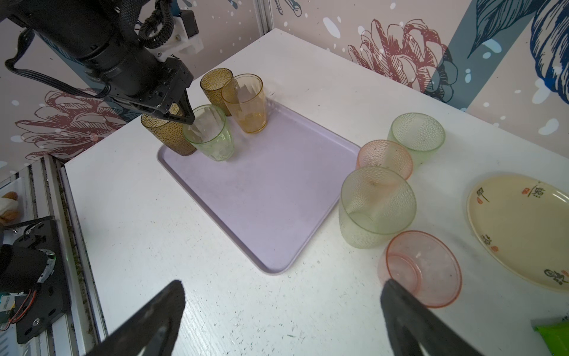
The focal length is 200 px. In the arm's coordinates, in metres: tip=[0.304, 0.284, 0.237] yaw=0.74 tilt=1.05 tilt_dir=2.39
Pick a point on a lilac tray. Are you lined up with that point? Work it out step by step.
Lilac tray: at (261, 190)
Where the gripper would land if lowered vertically: (304, 305)
Offset right in the image ≈ -0.069 m
Offset up in the image ≈ 0.173 m
Image right, in the arm's axes = (cos(yaw), sin(yaw)) = (cos(0.74), sin(0.74)) = (0.738, 0.674)
Image up, in the arm's axes = (-sin(yaw), cos(yaw)) = (-0.674, 0.738)
Move = offset right × image right + offset up × image up = -0.069 × (0.738, 0.674) + 0.173 × (-0.674, 0.738) = (-0.168, 0.081) m
Goal = tip + move = (0.304, 0.284) + (-0.168, 0.081) = (0.136, 0.365) m
Distance to move = √((-0.168)² + 0.081²) = 0.187 m
Lined up (within 0.02 m)? 0.187 ≥ 0.02, so no
